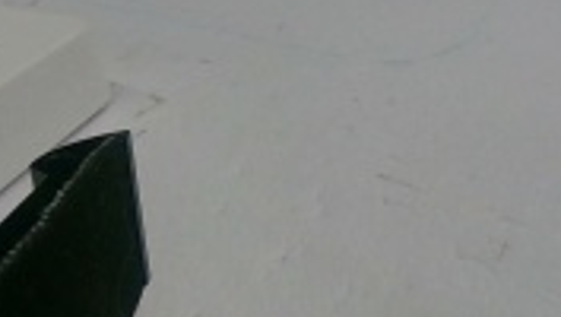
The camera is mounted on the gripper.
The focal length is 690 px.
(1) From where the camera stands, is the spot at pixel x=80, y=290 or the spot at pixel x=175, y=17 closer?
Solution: The spot at pixel x=80, y=290
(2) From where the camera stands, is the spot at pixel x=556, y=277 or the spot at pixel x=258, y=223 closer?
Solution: The spot at pixel x=556, y=277
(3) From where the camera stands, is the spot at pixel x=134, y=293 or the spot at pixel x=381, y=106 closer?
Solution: The spot at pixel x=134, y=293
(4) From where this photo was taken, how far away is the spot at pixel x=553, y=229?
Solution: 18.1 centimeters
